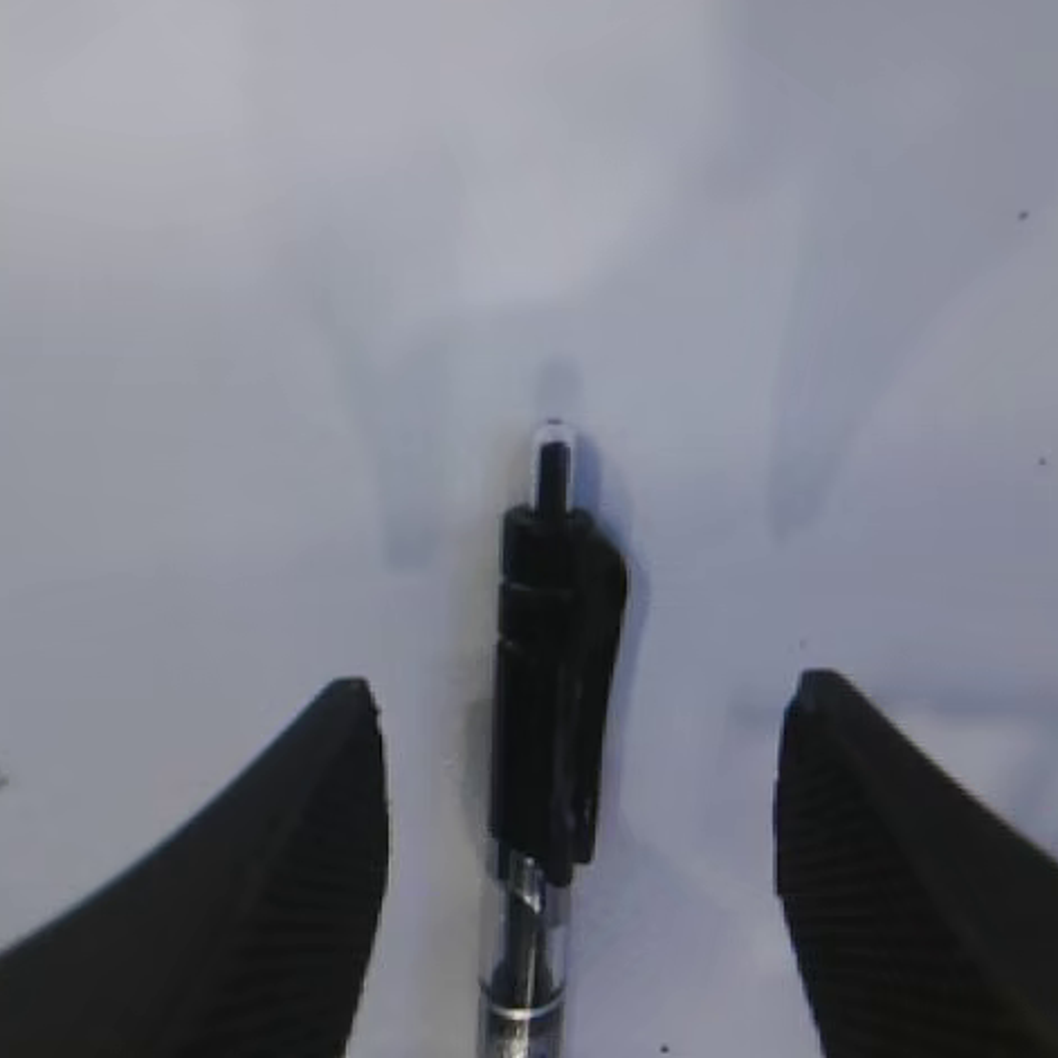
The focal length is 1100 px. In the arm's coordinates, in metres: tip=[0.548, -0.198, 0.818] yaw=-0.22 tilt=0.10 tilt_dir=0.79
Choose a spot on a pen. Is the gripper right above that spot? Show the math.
Pen: pixel (562, 573)
Going straight down, the gripper lands at: (569, 644)
Error right in the image ≈ -0.001 m
Error up in the image ≈ 0.009 m
Image right, in the arm's axes = (cos(yaw), sin(yaw)) = (cos(-0.22), sin(-0.22)) = (0.976, -0.218)
Image up, in the arm's axes = (-sin(yaw), cos(yaw)) = (0.218, 0.976)
Move = error right × image right + error up × image up = -0.001 × (0.976, -0.218) + 0.009 × (0.218, 0.976) = (0.001, 0.009) m
Target = tip + move = (0.548, -0.198) + (0.001, 0.009) = (0.549, -0.189) m
Distance to move = √(0.001² + 0.009²) = 0.009 m
Lined up (within 0.02 m)? 0.009 < 0.02, so yes
